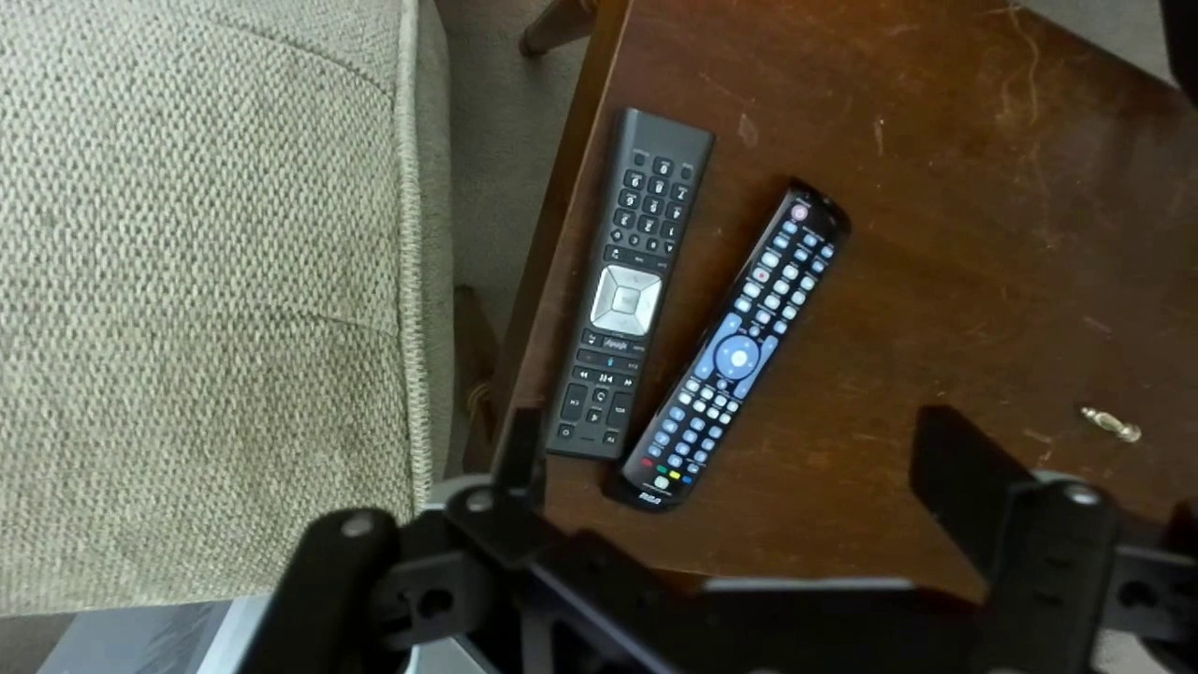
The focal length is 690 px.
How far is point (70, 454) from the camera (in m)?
0.218
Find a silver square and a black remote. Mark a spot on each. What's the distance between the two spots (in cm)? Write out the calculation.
Silver square: pixel (630, 286), depth ≈ 35.8 cm
Black remote: pixel (655, 478), depth ≈ 38.8 cm
Gap across the image ≈ 10.7 cm
Depth gap = 38.8 - 35.8 = 3.0 cm
Total distance = √(gap across the image² + depth gap²) = √(10.7² + 3.0²) = 11.1 cm
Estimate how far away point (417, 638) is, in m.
0.115
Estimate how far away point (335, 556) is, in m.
0.099
